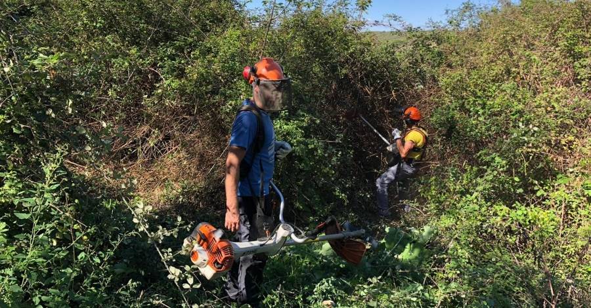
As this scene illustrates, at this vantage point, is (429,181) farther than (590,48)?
No

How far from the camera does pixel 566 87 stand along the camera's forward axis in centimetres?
666

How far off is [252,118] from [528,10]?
851 centimetres

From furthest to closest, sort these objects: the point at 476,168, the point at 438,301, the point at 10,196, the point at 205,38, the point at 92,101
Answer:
the point at 205,38, the point at 476,168, the point at 92,101, the point at 438,301, the point at 10,196

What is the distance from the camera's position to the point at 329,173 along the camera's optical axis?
511 centimetres

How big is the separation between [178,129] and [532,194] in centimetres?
481

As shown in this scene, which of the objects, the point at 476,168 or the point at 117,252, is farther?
the point at 476,168

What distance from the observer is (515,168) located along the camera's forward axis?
17.4 ft

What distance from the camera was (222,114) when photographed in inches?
204

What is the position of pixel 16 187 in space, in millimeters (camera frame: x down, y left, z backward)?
(207, 1738, -2512)

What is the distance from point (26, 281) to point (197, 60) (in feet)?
13.0

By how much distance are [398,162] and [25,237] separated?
4.73 meters

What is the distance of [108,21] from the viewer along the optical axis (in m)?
6.05

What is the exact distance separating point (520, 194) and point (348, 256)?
3253 mm

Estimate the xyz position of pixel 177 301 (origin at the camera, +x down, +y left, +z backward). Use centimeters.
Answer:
(105, 84, -287)

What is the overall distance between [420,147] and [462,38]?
12.8ft

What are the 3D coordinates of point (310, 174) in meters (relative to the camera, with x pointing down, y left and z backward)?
(0.26, -0.20, -5.11)

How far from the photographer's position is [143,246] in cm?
292

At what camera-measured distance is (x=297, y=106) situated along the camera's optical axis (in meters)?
5.51

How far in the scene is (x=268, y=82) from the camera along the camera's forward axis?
9.32 feet

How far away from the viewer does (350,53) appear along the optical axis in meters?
6.49

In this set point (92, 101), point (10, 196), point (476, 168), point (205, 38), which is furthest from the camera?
point (205, 38)

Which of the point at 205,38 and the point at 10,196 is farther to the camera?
the point at 205,38
